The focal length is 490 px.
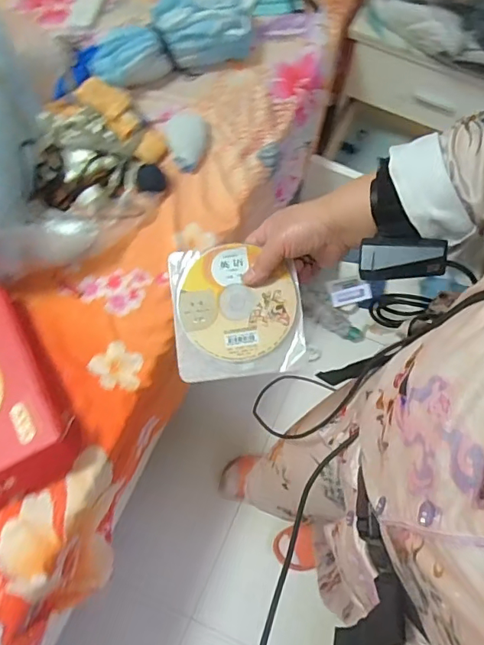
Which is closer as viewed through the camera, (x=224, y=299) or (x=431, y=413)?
(x=431, y=413)

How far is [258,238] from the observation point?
49.1 centimetres

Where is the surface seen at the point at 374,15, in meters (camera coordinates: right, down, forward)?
(0.310, -0.717, 1.135)

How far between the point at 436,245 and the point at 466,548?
0.240 meters

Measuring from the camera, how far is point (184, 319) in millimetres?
487

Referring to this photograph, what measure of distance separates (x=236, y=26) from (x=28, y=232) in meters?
0.584

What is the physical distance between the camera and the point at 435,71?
1.122m

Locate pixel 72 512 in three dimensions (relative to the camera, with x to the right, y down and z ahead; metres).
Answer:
(-0.243, 0.273, 0.723)

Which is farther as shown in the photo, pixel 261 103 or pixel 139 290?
pixel 261 103

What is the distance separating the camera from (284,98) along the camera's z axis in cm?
103.3

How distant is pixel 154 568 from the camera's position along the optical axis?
1178 mm

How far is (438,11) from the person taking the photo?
100.9 cm

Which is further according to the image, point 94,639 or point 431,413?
point 94,639

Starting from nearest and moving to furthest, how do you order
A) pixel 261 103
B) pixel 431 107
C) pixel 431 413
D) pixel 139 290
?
pixel 431 413 → pixel 139 290 → pixel 261 103 → pixel 431 107

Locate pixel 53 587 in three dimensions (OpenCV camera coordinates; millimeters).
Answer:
(-274, 386, 735)

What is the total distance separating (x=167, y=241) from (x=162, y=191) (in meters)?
0.098

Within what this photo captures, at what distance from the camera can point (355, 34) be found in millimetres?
1152

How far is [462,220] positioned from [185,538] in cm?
108.6

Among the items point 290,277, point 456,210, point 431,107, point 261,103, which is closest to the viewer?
point 456,210

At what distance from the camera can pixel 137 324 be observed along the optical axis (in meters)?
0.837

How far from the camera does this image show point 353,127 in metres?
1.427

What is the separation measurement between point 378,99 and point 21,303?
102.6cm

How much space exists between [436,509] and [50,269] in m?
0.739
